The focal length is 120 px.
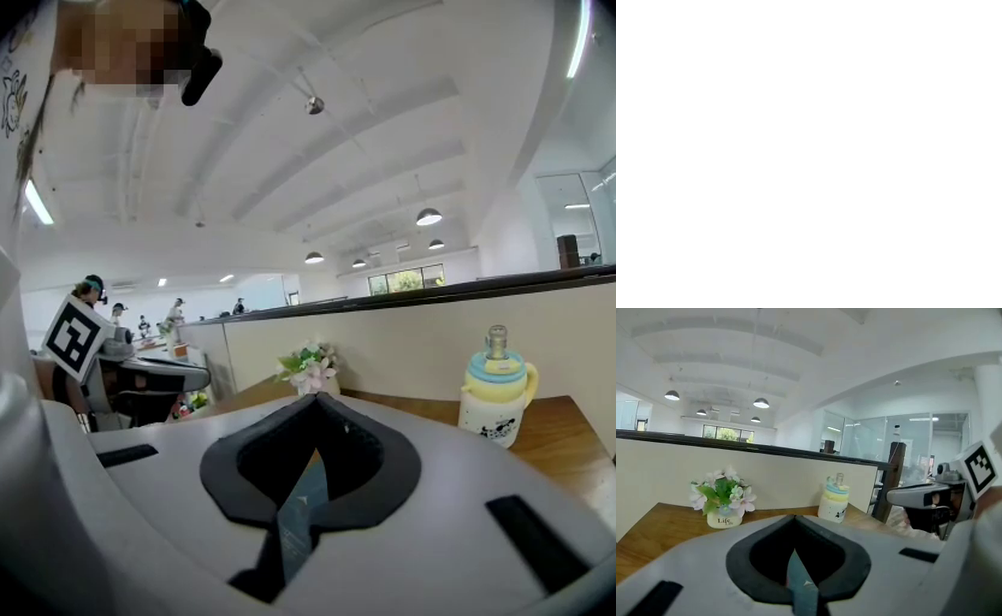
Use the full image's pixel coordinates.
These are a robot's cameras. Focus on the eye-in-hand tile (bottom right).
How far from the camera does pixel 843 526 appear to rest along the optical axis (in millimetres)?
81

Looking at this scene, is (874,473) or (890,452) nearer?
(874,473)

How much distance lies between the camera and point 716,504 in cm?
25.1

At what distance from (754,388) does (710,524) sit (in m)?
5.200

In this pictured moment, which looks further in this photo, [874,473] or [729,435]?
[729,435]

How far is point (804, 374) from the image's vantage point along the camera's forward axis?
347.4 centimetres

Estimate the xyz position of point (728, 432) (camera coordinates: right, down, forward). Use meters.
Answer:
(-3.630, -1.371, 4.546)

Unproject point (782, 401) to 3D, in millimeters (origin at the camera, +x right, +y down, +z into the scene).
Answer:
(-1113, -2732, 4843)

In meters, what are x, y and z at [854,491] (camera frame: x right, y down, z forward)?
(0.308, 0.200, 0.775)

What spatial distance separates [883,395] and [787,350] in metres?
3.108

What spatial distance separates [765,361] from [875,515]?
4.473m

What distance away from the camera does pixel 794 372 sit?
3388 millimetres

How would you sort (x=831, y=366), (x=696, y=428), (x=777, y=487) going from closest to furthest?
(x=777, y=487) < (x=831, y=366) < (x=696, y=428)

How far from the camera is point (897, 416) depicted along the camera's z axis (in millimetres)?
2931

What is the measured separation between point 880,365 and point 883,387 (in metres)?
2.209

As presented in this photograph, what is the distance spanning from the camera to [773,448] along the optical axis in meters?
0.505

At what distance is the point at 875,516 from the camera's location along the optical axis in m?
1.178

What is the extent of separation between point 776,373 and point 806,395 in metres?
1.399

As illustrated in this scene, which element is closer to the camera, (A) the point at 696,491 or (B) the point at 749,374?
(A) the point at 696,491

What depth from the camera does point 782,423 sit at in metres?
5.033

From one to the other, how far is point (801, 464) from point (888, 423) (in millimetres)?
3781

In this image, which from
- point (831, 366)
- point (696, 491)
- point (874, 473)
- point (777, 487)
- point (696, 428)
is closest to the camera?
point (696, 491)

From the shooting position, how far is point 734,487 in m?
0.297
